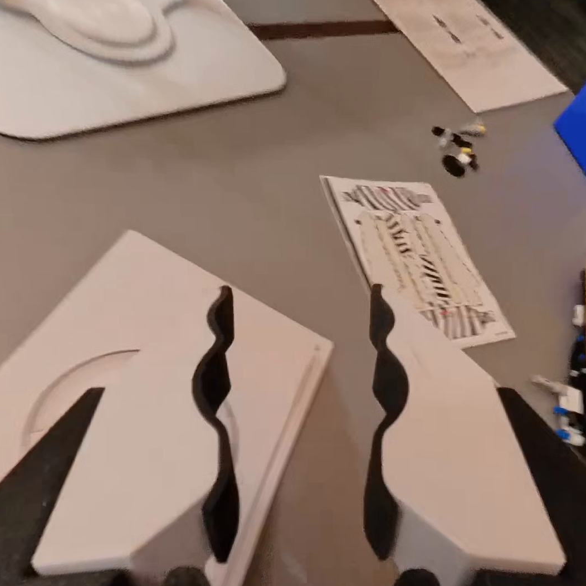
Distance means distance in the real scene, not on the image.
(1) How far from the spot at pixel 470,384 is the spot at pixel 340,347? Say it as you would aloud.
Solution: One hundred sixty-six millimetres.
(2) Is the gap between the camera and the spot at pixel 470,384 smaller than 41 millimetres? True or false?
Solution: False.
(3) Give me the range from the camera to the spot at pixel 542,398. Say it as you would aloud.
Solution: Two hundred eighty-eight millimetres.
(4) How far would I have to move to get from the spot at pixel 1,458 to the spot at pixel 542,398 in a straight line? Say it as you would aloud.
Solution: Three hundred three millimetres.
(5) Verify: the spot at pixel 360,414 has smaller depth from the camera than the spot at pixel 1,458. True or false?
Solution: False.
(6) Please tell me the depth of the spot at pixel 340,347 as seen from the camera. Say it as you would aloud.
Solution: Two hundred fifty-seven millimetres.
